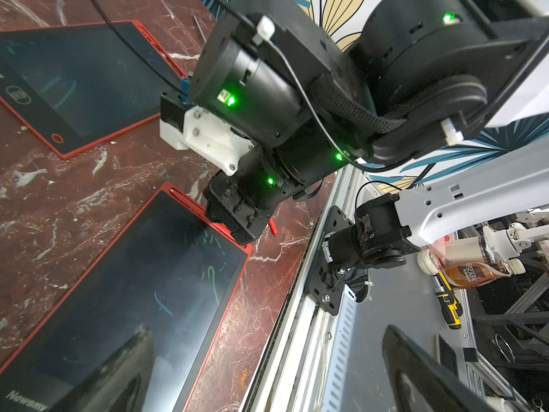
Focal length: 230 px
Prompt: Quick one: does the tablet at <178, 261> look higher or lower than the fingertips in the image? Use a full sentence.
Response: The tablet at <178, 261> is higher in the image.

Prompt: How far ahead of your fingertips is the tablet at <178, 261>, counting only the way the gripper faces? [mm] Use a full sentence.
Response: In the gripper's forward direction, the gap from the tips to the tablet at <178, 261> measures 148 millimeters.

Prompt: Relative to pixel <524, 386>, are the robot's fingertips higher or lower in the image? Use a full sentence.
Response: The robot's fingertips are higher in the image.

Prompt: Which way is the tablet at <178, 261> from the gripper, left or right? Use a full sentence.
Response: Measured against the claw, the tablet at <178, 261> lies left.

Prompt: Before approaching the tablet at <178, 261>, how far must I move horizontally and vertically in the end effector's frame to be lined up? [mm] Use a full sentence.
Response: The alignment correction needed for the tablet at <178, 261> in gripper coordinates is 103 millimeters to the left and 86 millimeters down.

